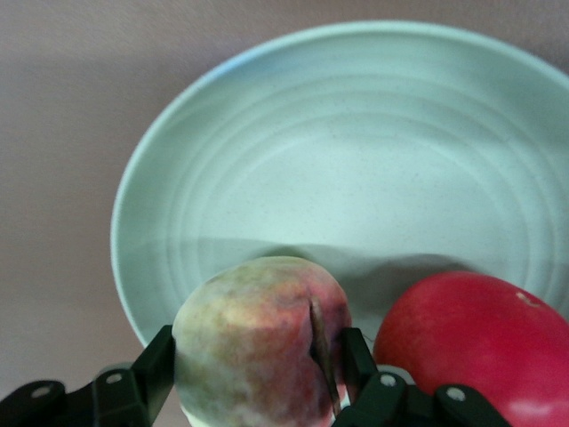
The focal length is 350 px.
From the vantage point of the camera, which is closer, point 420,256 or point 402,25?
point 402,25

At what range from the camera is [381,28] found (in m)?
0.117

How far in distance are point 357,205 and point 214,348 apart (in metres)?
0.086

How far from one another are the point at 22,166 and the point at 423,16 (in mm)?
203

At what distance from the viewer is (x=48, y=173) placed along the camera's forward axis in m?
0.179

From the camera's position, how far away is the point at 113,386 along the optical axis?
0.349 feet

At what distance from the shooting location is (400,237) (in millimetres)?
162

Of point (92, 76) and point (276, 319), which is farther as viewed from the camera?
point (92, 76)

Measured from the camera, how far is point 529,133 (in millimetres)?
130

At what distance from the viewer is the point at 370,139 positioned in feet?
0.474

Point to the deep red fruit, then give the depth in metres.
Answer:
[470, 343], 0.122 metres

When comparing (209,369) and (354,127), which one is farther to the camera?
(354,127)

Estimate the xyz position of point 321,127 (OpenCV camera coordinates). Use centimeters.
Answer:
(1.5, -3.7, 14.5)

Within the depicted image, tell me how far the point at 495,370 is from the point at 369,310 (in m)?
0.073

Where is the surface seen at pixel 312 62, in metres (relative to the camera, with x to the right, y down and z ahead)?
(0.010, -0.057, 0.129)

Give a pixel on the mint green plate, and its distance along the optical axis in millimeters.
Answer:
(356, 160), 149 millimeters

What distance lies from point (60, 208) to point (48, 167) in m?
0.023

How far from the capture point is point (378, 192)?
15.4 centimetres

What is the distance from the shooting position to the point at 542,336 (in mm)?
118
